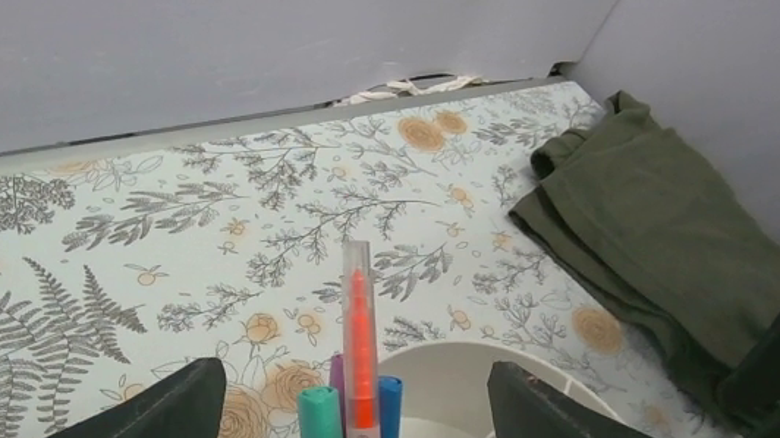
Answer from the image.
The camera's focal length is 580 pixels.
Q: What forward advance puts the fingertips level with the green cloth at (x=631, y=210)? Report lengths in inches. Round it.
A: 10in.
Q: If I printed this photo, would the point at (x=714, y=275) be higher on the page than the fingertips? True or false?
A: True.
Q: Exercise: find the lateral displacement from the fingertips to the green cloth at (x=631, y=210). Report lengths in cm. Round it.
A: Right by 20cm.
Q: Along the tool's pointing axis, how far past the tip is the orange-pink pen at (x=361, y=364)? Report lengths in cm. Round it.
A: 1cm.
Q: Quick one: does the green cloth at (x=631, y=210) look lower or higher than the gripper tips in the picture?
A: Higher.
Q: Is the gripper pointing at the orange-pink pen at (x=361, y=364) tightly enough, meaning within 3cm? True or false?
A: True.
